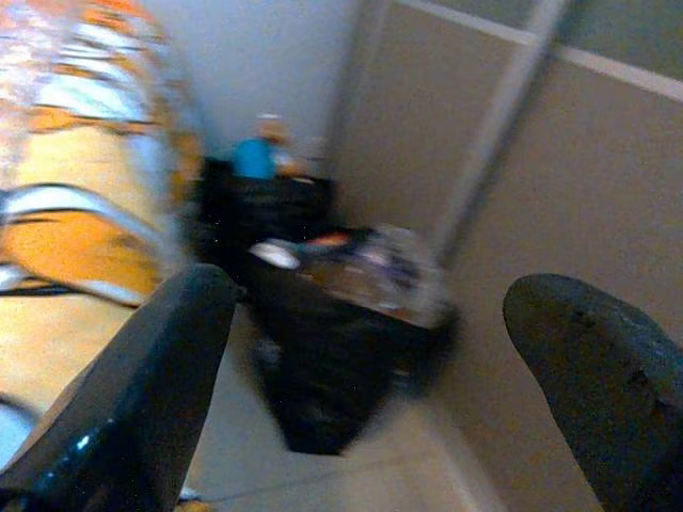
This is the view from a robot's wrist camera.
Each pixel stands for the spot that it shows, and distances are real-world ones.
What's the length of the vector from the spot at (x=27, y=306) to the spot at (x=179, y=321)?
24.3 cm
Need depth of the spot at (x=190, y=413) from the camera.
7.6 cm
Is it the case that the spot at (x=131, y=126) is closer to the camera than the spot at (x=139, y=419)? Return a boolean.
false
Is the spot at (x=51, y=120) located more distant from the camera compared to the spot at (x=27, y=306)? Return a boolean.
true
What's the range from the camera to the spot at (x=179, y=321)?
7.2 cm
